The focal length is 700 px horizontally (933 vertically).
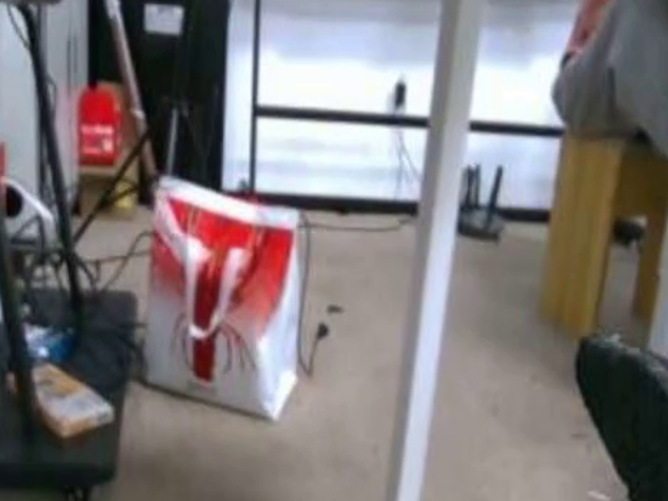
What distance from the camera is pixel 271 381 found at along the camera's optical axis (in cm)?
135.3

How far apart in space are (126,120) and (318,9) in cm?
86.9

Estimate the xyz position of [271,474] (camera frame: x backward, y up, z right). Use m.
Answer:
(-1.183, -0.289, -0.109)

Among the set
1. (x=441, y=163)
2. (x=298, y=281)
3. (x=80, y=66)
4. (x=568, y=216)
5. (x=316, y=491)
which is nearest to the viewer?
(x=441, y=163)

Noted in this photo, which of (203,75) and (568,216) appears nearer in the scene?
(568,216)

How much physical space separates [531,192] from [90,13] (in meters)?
1.990

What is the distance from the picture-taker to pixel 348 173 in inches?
122.35

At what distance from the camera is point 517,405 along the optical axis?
1559 mm

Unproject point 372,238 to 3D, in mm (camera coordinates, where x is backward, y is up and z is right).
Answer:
(-2789, 32, 142)

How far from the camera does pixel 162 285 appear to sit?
1.349 m

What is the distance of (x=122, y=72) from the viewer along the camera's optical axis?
8.797 feet

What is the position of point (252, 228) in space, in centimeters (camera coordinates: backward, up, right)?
(-130.9, 3.1, -15.5)

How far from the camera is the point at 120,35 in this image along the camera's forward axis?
2645 mm

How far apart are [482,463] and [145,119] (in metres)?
1.894

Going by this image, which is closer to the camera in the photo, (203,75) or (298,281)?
(298,281)

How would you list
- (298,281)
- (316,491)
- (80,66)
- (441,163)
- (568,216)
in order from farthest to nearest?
(80,66) → (568,216) → (298,281) → (316,491) → (441,163)

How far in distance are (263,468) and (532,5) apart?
241.2 cm

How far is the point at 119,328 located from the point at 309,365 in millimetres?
443

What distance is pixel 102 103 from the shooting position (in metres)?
2.412

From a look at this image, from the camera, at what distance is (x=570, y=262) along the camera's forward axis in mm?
2087

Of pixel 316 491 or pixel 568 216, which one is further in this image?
pixel 568 216

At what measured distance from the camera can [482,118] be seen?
3.196m

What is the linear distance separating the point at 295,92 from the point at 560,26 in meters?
1.155
